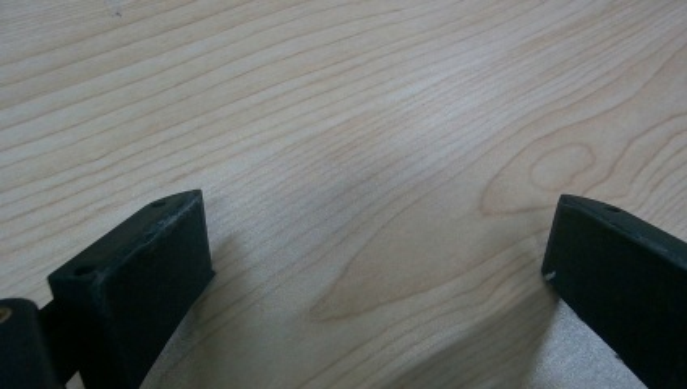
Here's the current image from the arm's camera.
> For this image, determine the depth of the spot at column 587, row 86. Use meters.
0.124 metres.
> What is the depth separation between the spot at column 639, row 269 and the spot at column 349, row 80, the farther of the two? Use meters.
0.062 metres.
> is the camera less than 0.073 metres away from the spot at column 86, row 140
No.
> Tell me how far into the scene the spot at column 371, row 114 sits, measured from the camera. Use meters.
0.118 metres.
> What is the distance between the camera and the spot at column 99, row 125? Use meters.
0.116 metres.
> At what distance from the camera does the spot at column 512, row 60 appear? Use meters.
0.129 metres.
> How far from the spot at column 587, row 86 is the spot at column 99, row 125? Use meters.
0.169 metres.
